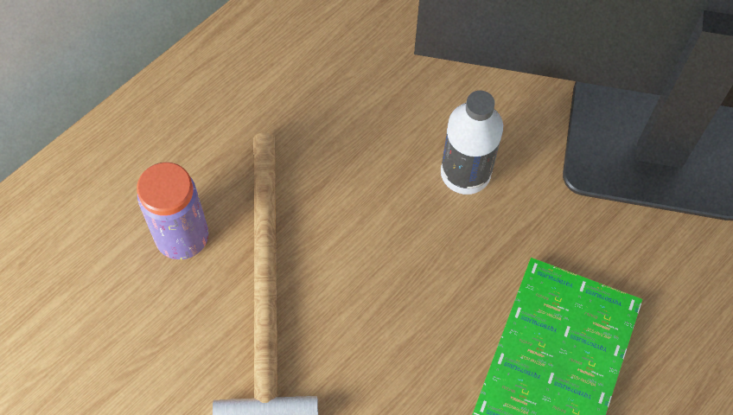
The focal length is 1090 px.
[request] Which is farther from the spot the photo was taken from, pixel column 646, row 96 or the jar at pixel column 172, row 210?
[reply] It's pixel column 646, row 96.
[request] please estimate depth for the hammer at pixel column 265, row 301
[m]
[reply] It's 1.19 metres away.
[request] How far off is pixel column 568, row 8 from whoever took this picture? [m]
[reply] Looks like 1.10 metres.
